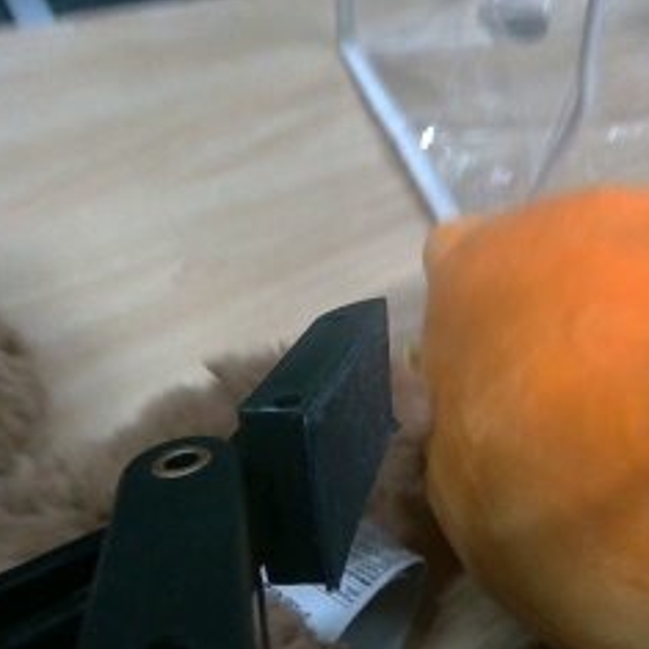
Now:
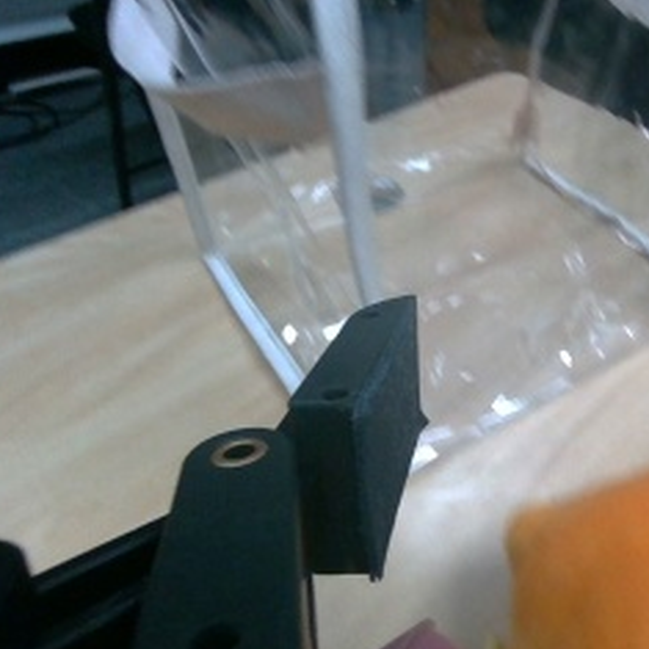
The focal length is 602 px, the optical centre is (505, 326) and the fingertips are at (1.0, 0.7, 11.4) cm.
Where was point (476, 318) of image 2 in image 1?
[617, 162]
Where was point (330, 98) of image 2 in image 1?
out of view
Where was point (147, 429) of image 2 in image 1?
[275, 201]
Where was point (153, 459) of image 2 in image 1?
[277, 232]
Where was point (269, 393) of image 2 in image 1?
[398, 193]
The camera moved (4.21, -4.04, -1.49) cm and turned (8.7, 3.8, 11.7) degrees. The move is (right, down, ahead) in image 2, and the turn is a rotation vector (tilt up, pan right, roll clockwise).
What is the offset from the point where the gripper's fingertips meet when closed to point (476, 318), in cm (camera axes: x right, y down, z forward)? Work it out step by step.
Match in image 1: (617, 162)
Lens distortion: small
Without the rotation = (617, 162) rotated by (-8.7, -3.8, -11.7) degrees = (549, 243)
Parallax in y = 243 - 318 = -75 px
Pixels from centre = 243 - 326 = -83 px
Depth = (focal length * move down - pixels from centre * move ahead) / parallax = (602 * (-4.04) - (-83) * (-1.49)) / (-75) = (-2432.08 - 123.67) / (-75) = -2555.75 / (-75) = 34.1 cm
Right of the camera = (x - centre x) * depth / focal length = (476 - 505) * 34.1 / 602 = -1.6 cm
Down from the camera = (y - centre y) * depth / focal length = (318 - 326) * 34.1 / 602 = -0.5 cm
Offset = (right, down, depth) - fingertips = (-1.6, -0.5, 34.1) - (1.0, 0.7, 11.4) = (-2.6, -1.2, 22.7) cm
If I closed now, would that point be between the fingertips? no
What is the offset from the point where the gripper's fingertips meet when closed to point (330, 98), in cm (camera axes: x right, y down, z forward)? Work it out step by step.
Match in image 1: out of view, so can't triangulate
Depth by eye ≈ 15.1 cm
Right of the camera = (x - centre x) * depth / focal length = (330 - 505) * 15.1 / 602 = -4.4 cm
Down from the camera = (y - centre y) * depth / focal length = (98 - 326) * 15.1 / 602 = -5.7 cm
Offset = (right, down, depth) - fingertips = (-4.4, -5.7, 15.1) - (1.0, 0.7, 11.4) = (-5.4, -6.4, 3.7) cm
If I closed now, would that point be between the fingertips? no
